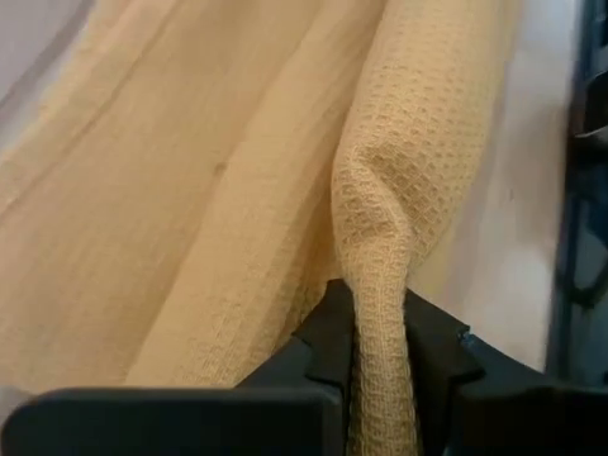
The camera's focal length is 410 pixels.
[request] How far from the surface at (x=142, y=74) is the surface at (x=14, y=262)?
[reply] 86mm
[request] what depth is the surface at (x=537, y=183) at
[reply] 222mm
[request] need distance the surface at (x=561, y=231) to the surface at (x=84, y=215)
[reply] 232mm
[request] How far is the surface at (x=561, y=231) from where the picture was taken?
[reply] 220mm
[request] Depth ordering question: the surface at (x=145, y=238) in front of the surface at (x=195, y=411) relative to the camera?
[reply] no
